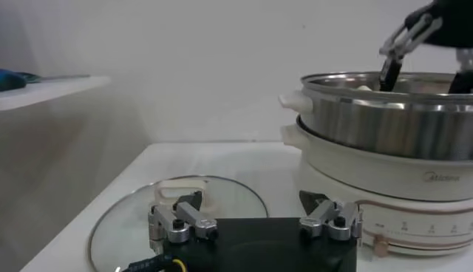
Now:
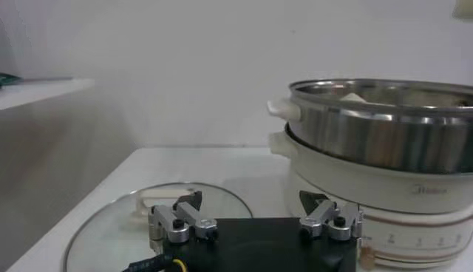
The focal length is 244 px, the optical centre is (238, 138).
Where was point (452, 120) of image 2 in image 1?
[465, 107]
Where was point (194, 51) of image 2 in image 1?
[205, 47]
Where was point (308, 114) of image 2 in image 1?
[320, 105]
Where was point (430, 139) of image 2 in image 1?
[443, 126]
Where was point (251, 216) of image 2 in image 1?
[264, 208]
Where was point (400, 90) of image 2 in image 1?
[412, 82]
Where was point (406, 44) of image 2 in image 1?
hidden
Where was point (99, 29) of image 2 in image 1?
[113, 28]
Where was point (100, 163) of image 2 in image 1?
[115, 159]
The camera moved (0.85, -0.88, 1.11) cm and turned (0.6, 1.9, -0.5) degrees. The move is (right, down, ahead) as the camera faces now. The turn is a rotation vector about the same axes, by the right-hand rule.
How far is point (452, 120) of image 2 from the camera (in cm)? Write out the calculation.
In image 1: (465, 107)
Lens distortion: small
Corrected for the turn = (465, 107) rotated by (-0.6, -1.9, 0.5) degrees = (450, 112)
Shift in y = 112 - 120 = -8 px, too small to triangulate
Estimated depth ≈ 23.9 cm
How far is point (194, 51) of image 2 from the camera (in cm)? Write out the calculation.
In image 1: (205, 47)
Lens distortion: small
Corrected for the turn = (205, 47) rotated by (-0.6, -1.9, 0.5) degrees = (198, 49)
Shift in x = 198 - 194 = 4 px, too small to triangulate
Estimated depth ≈ 65.2 cm
